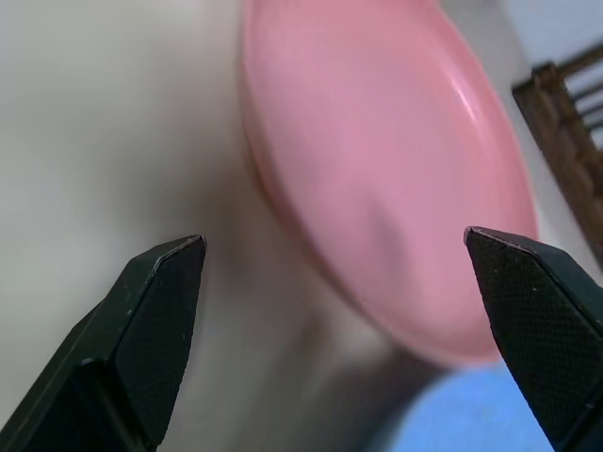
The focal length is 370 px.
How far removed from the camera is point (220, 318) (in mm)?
110

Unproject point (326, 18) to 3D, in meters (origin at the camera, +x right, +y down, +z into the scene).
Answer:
(0.015, -0.104, 0.185)

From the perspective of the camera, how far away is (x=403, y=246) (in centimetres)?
16.9

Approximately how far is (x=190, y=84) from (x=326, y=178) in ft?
0.20

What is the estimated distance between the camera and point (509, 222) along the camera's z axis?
0.24 meters

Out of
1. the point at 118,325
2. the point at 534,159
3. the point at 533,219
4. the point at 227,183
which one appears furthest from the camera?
the point at 534,159

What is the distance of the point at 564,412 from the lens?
0.211 ft

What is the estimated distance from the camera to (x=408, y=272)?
0.16 meters

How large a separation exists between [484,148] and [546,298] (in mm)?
213

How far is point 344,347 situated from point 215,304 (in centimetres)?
5.4

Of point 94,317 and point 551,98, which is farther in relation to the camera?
point 551,98

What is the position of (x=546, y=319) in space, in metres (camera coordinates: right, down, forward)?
(0.047, 0.018, 0.069)

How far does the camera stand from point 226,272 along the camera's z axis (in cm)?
11.7

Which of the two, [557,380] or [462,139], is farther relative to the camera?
[462,139]

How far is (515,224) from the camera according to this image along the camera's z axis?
236mm

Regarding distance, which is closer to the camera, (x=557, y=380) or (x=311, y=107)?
(x=557, y=380)

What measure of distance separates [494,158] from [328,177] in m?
0.16

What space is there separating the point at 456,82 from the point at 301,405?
9.00 inches

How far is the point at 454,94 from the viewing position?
0.825 ft

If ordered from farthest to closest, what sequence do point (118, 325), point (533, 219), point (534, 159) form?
point (534, 159), point (533, 219), point (118, 325)

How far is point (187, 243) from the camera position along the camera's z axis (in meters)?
0.09

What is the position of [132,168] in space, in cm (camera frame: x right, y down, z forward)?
(-4.9, -1.7, 11.0)

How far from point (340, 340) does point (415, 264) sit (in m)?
0.06
